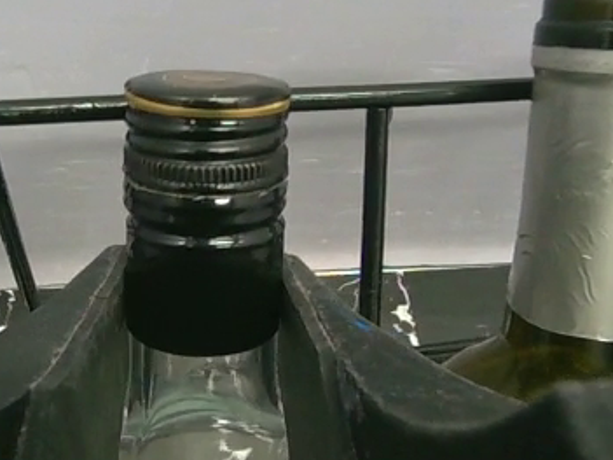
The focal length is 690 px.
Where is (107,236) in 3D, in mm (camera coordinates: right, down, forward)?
(-91, 3, 307)

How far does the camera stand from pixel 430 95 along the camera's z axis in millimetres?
151

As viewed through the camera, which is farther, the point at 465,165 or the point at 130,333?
the point at 465,165

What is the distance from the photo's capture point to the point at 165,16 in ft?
0.661

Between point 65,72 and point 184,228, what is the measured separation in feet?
0.417

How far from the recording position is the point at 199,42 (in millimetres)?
214

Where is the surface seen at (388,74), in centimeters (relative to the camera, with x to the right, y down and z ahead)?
(2.9, -5.5, 24.6)

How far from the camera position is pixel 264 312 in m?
0.126

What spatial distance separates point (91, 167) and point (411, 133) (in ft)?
0.421

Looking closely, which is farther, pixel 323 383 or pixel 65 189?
pixel 65 189

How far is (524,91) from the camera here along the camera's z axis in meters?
0.154

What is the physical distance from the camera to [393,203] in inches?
12.92

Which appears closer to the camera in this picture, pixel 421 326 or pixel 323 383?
pixel 323 383

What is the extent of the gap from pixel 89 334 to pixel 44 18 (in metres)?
0.132

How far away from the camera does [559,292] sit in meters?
0.149

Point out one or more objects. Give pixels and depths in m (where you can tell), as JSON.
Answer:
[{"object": "clear wine bottle", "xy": [206, 170]}, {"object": "wine rack", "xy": [400, 95], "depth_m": 0.149}, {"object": "silver-necked bottle", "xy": [606, 196], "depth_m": 0.139}]

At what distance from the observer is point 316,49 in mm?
228

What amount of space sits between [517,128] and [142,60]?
0.523 ft
